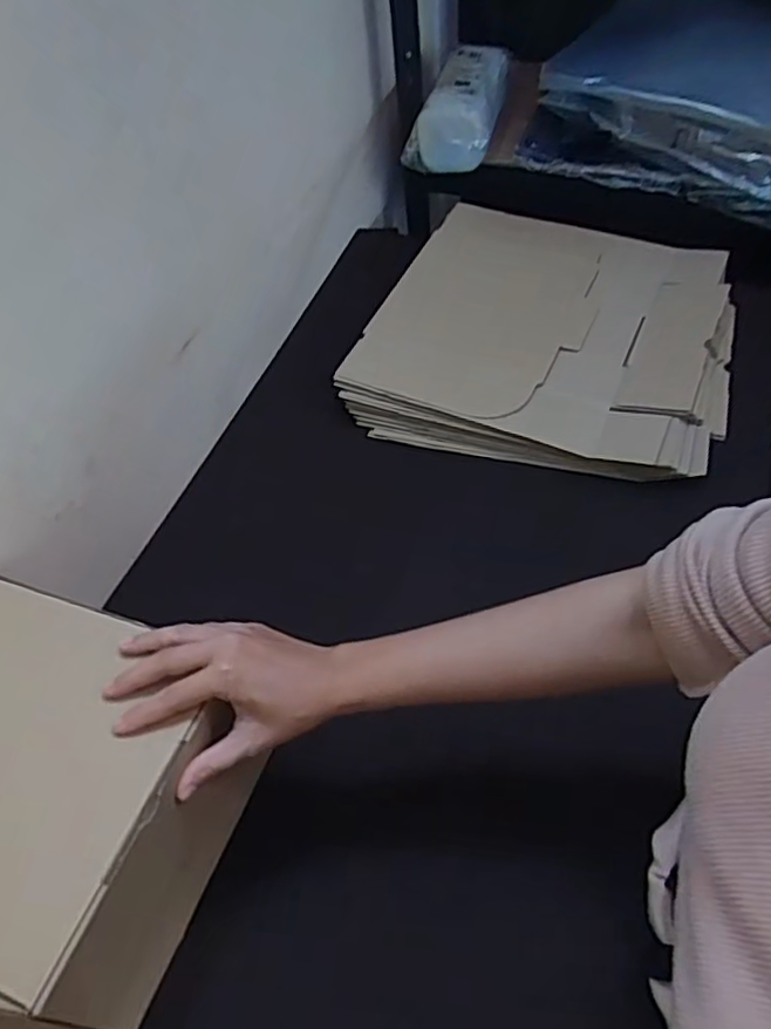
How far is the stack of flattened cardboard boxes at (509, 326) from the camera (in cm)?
81.2
